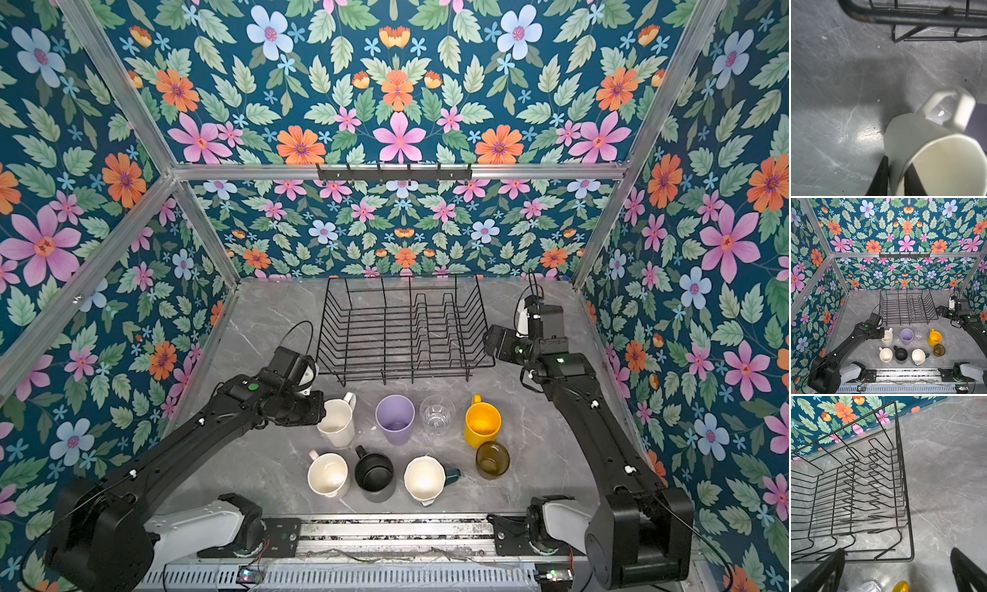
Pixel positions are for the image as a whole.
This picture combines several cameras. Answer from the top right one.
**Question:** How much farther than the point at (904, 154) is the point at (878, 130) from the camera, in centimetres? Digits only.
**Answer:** 10.5

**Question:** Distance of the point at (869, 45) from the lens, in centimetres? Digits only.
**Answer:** 15.8

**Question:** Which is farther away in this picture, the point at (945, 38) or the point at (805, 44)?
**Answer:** point at (945, 38)

